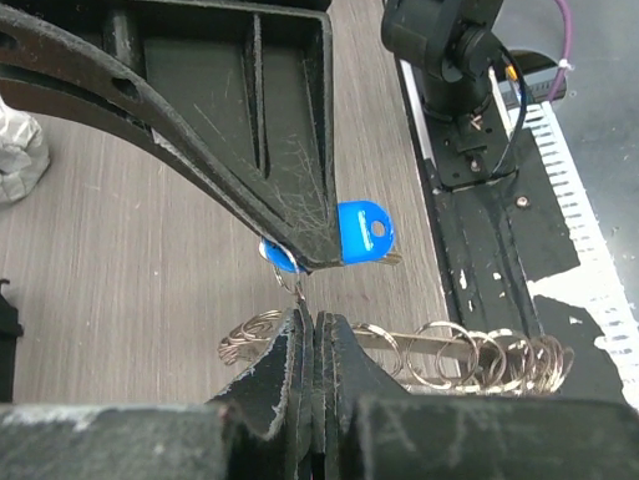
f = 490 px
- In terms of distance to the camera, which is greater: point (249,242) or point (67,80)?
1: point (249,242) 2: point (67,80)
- 1
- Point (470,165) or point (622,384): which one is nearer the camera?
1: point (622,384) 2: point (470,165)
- 1
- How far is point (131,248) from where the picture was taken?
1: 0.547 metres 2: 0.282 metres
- 1
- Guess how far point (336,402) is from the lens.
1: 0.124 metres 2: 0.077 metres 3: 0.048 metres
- 2
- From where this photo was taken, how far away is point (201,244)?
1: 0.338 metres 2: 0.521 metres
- 2
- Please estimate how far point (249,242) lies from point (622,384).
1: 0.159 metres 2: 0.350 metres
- 2
